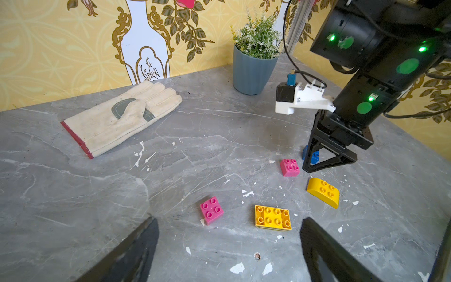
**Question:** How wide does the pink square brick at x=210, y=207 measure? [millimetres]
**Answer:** Close to 31 mm.

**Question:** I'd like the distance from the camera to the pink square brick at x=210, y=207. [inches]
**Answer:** Somewhere near 10.7 in.

